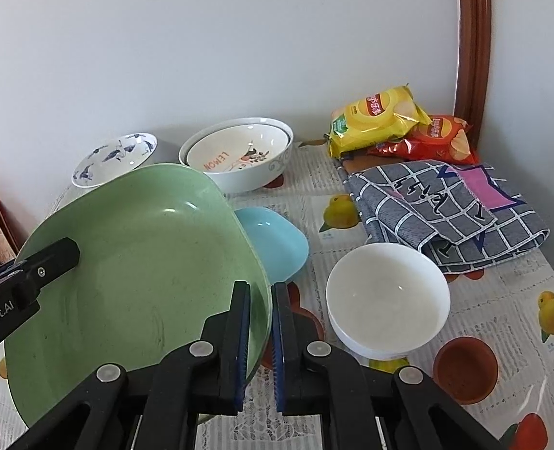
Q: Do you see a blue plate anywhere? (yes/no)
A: yes
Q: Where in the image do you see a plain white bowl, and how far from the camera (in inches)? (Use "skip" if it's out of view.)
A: (387, 302), 11.6 in
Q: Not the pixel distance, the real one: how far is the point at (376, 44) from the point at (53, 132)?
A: The Euclidean distance from the point at (376, 44) to the point at (53, 132) measures 29.0 in.
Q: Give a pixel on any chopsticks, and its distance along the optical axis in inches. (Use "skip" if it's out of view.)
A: skip
